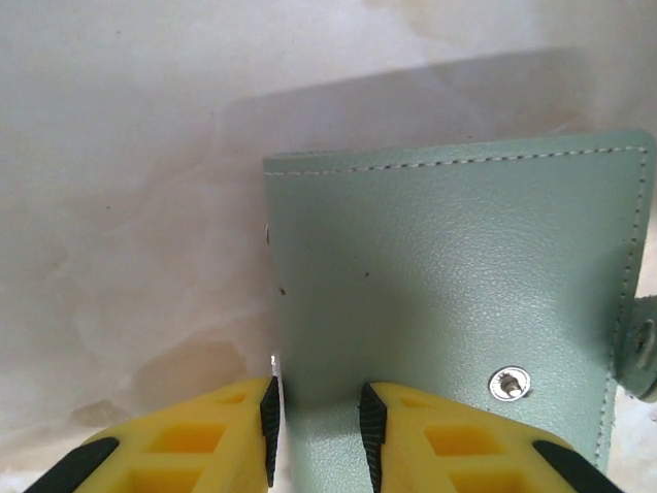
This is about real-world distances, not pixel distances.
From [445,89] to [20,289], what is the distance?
9.9cm

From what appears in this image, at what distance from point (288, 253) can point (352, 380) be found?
0.03 m

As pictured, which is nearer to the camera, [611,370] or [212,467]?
[212,467]

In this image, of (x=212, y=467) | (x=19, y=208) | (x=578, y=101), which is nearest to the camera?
(x=212, y=467)

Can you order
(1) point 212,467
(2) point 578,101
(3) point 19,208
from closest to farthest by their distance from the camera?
(1) point 212,467, (3) point 19,208, (2) point 578,101

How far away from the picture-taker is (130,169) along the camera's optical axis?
0.08 meters

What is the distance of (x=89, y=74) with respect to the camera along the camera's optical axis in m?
0.07

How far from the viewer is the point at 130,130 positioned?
7.7 cm

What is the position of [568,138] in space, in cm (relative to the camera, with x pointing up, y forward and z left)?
(2.1, 7.7, -4.6)

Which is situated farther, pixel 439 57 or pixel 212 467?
pixel 439 57

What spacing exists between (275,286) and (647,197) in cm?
7.7

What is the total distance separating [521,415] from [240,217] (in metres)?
0.08

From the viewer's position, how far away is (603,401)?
0.09 m

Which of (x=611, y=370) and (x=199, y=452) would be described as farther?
(x=611, y=370)

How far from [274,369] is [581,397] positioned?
0.235ft

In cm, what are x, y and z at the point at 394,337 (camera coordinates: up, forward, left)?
(-1.9, 8.5, -1.4)

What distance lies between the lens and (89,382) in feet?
0.29

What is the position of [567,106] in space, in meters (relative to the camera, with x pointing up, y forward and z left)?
(0.034, 0.099, -0.058)

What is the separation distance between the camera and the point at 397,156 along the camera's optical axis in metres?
0.07

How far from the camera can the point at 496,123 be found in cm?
9.5

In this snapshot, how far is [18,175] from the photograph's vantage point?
74 millimetres

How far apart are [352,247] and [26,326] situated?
6.9 centimetres

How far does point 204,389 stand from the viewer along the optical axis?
96 millimetres
